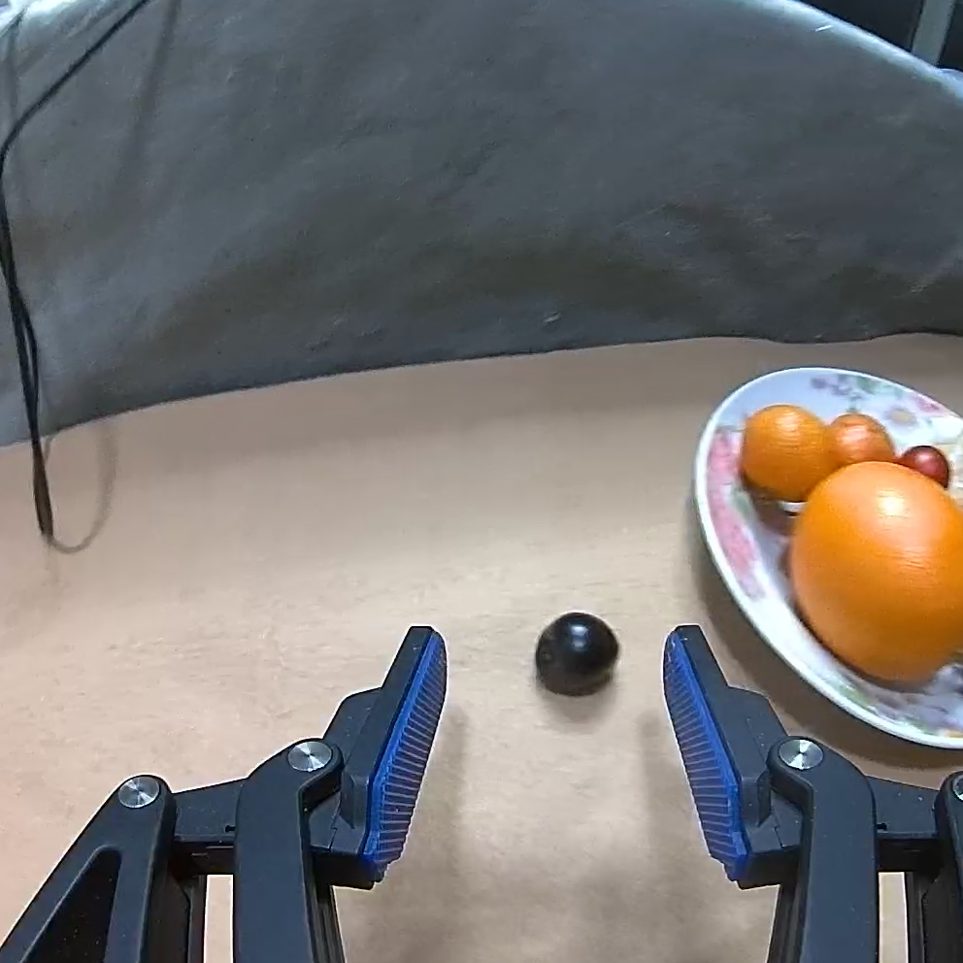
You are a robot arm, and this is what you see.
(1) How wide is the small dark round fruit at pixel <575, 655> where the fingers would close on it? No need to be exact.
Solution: 2 cm.
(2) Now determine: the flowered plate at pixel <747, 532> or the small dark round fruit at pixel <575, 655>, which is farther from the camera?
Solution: The flowered plate.
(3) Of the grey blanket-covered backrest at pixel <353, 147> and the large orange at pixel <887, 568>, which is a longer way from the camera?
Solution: The grey blanket-covered backrest.
